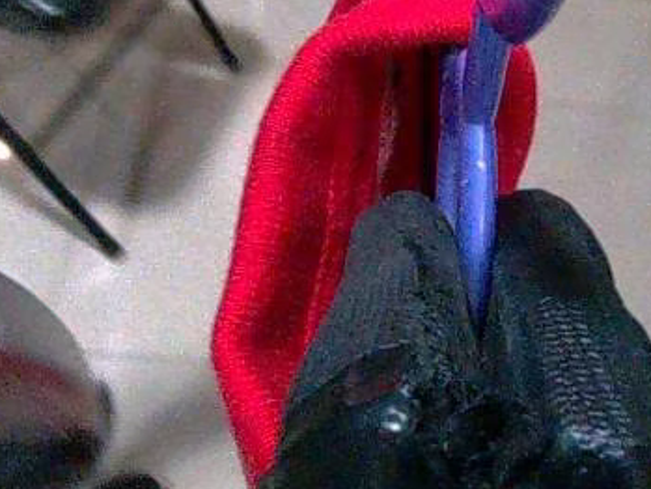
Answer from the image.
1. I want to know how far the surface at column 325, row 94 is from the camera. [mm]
The depth is 108 millimetres.
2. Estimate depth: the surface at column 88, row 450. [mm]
Approximately 621 millimetres.
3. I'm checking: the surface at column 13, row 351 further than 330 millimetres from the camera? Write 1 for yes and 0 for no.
1
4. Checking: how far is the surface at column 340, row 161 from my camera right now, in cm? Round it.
12 centimetres or so.
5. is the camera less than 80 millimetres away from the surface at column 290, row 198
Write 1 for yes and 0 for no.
0
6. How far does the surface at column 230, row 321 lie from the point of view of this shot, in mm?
That's 127 millimetres.
